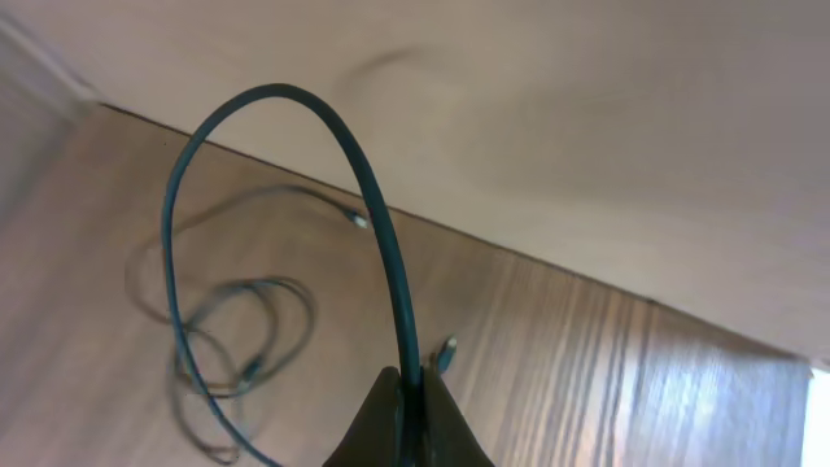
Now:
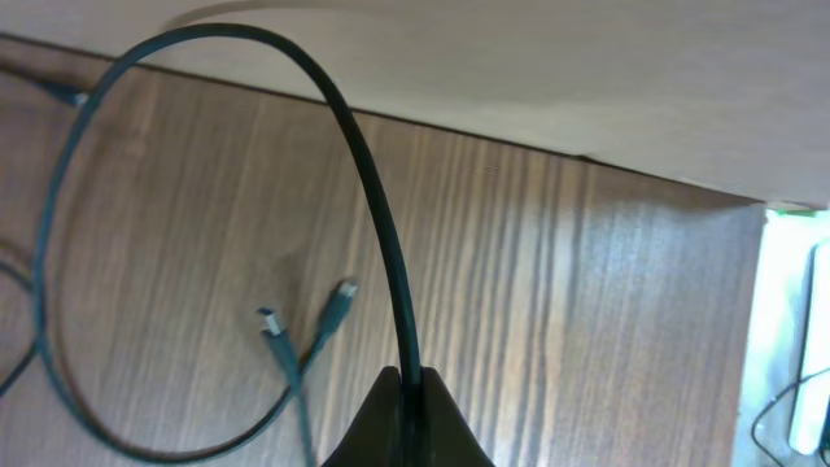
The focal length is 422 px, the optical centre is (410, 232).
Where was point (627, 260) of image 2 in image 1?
[683, 380]
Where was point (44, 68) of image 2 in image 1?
[347, 205]
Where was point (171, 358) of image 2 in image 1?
[370, 373]
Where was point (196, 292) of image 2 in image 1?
[393, 336]
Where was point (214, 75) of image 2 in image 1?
[429, 219]
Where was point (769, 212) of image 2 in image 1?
[814, 369]
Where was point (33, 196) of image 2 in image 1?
[325, 266]
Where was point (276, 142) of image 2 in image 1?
[454, 259]
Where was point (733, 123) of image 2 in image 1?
[733, 286]
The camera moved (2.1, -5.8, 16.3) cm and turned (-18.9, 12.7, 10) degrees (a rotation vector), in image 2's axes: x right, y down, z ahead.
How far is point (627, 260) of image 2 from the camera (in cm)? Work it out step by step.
Same point in image 1: (683, 380)
Lens distortion: small
Corrected for the turn = (683, 380) rotated by (18.9, -12.7, -10) degrees = (564, 193)
Disparity in y = 193 - 260 = -67 px
Pixels from centre = 193 - 232 = -39 px
Depth = (focal length * move down - pixels from centre * move ahead) / disparity = (422 * (-5.8) - (-39) * 16.3) / (-67) = (-2447.6 - (-635.7)) / (-67) = -1811.9 / (-67) = 27.0 cm
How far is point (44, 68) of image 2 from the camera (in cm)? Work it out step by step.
Same point in image 1: (347, 205)
Lens distortion: small
Corrected for the turn = (347, 205) rotated by (18.9, -12.7, -10) degrees = (219, 73)
Disparity in x = 219 - 44 = 175 px
Pixels from centre = 219 - 410 = -191 px
Depth = (focal length * move right - pixels from centre * move ahead) / disparity = (422 * 2.1 - (-191) * 16.3) / 175 = (886.2 - (-3113.3)) / 175 = 3999.5 / 175 = 22.9 cm
